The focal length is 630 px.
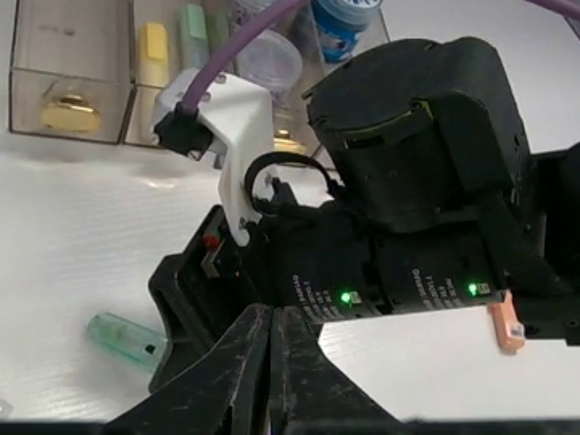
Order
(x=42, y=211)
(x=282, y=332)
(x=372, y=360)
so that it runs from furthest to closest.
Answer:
1. (x=372, y=360)
2. (x=42, y=211)
3. (x=282, y=332)

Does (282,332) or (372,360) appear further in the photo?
(372,360)

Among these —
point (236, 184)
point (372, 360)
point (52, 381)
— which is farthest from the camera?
point (372, 360)

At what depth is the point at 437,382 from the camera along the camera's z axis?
47.7cm

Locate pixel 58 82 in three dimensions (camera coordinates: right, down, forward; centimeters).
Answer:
(-15.2, -8.8, 41.8)

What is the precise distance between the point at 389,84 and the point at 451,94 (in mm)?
29

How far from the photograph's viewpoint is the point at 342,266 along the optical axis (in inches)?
10.86

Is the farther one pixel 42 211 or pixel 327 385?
pixel 42 211

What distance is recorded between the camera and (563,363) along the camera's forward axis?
53.6cm

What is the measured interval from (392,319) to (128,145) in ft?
0.803

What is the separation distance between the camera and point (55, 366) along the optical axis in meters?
0.378

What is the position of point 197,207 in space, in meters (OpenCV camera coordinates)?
(-0.070, -0.007, 0.479)

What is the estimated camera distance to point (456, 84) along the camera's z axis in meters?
0.210

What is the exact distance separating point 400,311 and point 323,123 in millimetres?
99

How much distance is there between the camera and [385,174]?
23.1cm

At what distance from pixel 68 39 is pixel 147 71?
0.070 metres

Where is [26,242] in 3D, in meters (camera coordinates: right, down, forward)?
(-0.172, 0.017, 0.413)

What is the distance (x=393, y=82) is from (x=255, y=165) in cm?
8.3

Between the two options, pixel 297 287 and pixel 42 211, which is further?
pixel 42 211

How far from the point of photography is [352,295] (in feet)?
0.922

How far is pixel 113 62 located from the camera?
0.520 m

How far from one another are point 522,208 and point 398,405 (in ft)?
0.856

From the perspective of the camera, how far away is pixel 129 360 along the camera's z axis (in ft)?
1.285
